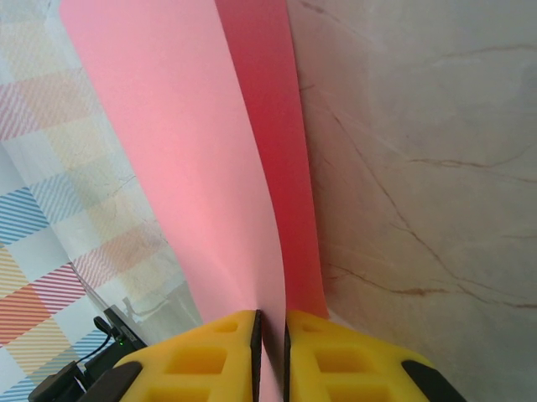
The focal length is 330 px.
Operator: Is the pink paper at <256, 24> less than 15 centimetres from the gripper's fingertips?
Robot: Yes
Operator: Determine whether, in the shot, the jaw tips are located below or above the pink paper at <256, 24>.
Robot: Below
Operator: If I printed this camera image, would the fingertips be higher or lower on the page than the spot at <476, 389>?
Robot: Higher
